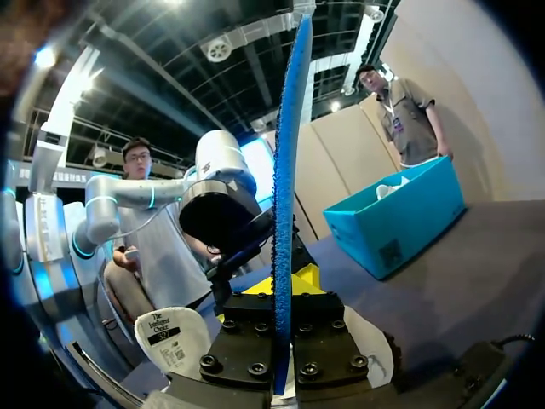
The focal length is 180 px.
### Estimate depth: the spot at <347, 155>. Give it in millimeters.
About 2107 millimeters

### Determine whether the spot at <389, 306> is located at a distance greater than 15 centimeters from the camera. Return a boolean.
True

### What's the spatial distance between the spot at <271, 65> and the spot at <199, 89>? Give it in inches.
About 80.6 inches

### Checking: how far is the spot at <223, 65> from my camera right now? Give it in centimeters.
About 323.6 centimeters

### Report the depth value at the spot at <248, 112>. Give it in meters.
About 5.350 meters

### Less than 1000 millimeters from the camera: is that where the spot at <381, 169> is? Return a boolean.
False

